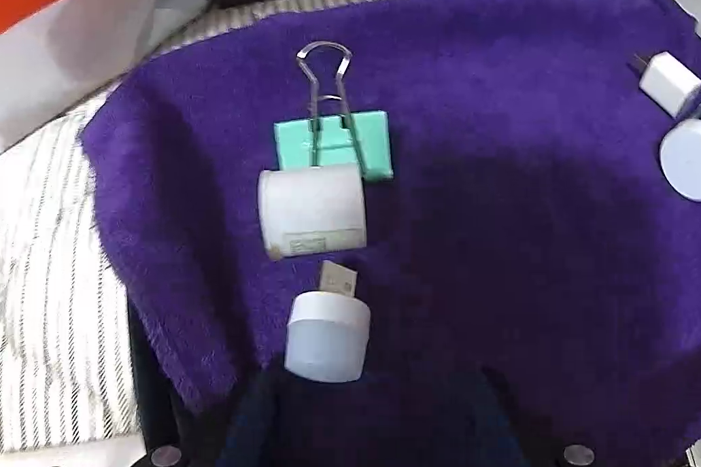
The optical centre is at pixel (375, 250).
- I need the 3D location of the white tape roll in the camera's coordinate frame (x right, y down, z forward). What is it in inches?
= -0.7, -0.6, 4.8
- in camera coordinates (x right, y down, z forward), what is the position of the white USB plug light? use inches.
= -0.4, 0.7, 4.4
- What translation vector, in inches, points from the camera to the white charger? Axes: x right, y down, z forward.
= 6.5, -4.0, 6.6
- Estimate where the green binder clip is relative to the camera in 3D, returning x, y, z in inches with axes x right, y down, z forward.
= -0.5, -1.9, 5.8
